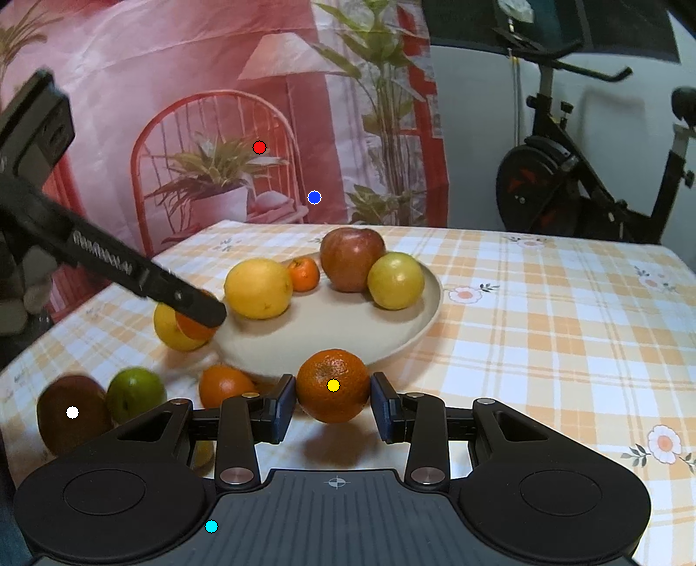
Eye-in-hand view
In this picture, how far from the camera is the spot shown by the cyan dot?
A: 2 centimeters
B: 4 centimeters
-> B: 4 centimeters
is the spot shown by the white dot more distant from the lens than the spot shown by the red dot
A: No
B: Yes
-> A: No
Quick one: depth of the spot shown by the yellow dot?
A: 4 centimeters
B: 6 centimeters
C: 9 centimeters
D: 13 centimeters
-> D: 13 centimeters
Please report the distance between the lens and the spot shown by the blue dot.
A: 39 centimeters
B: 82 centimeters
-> B: 82 centimeters
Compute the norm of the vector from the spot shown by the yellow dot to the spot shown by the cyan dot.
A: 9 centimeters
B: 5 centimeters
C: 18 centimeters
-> A: 9 centimeters
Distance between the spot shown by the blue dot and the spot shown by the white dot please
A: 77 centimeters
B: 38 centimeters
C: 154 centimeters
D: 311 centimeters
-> A: 77 centimeters
